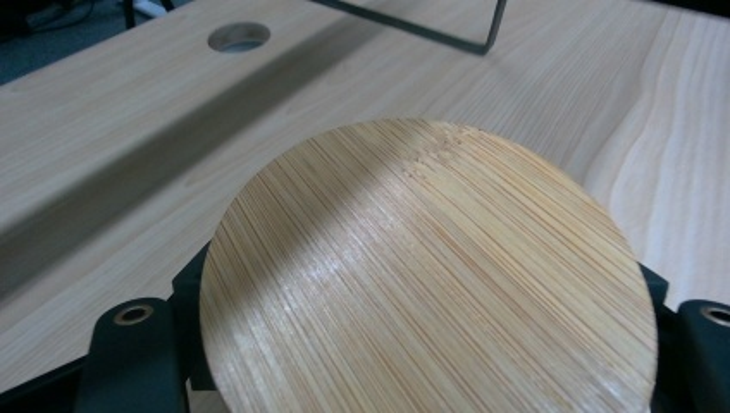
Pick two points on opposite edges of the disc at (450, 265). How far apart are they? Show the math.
Actual size ≈ 8.1 cm
Edges: (205, 265), (637, 265)
Size in pixels = 637 - 205 = 432 px
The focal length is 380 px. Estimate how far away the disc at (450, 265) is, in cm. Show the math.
Depth = focal length × actual size / size in pixels = 380 × 8.1 / 432 = 7.1 cm
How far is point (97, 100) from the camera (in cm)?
27.3
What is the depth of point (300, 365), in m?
0.061
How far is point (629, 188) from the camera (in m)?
0.217
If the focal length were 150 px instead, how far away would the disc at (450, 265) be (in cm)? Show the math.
Depth = focal length × actual size / size in pixels = 150 × 8.1 / 432 = 2.8 cm
